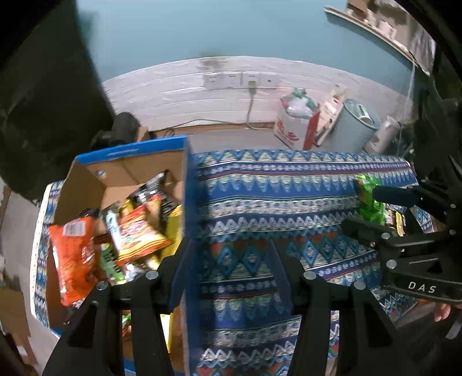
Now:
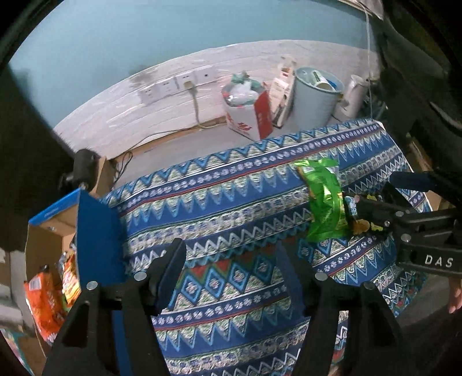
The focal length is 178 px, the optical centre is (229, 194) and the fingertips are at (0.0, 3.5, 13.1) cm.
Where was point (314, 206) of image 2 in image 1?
[365, 210]
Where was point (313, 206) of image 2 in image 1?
[363, 209]
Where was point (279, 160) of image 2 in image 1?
[343, 171]
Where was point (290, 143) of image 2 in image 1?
[350, 160]
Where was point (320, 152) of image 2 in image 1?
[368, 173]
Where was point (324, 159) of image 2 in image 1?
[374, 178]
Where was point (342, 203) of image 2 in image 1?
[384, 212]
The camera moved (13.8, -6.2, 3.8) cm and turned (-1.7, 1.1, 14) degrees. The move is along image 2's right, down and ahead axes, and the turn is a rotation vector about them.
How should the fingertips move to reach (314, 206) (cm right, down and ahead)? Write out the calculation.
In image 1: (365, 210)
Lens distortion: too large to triangulate
Depth by eye ~ 25.5 cm
Right of the camera ~ 13.3 cm
Down from the camera ~ 1.8 cm
From the fingertips = (right, down, depth) - fingertips = (13.3, 1.8, 25.5) - (0.0, 3.5, 13.1) = (13.3, -1.7, 12.4) cm
Between the fingers? no
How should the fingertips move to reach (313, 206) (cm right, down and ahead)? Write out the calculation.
In image 1: (363, 209)
Lens distortion: too large to triangulate
Depth by eye ~ 26.1 cm
Right of the camera ~ 13.3 cm
Down from the camera ~ 1.8 cm
From the fingertips = (right, down, depth) - fingertips = (13.3, 1.8, 26.1) - (0.0, 3.5, 13.1) = (13.3, -1.7, 13.0) cm
Between the fingers? no
